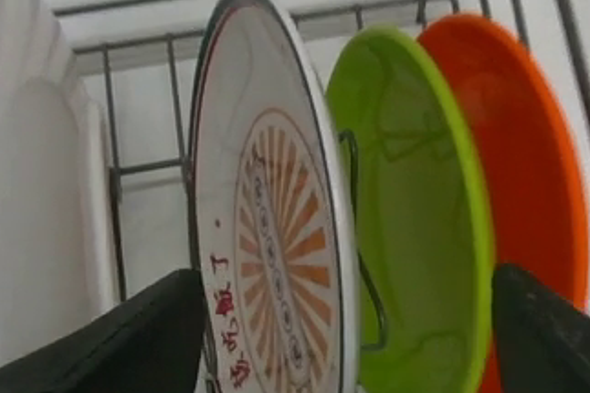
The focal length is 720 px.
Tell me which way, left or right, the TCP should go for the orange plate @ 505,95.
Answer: Right
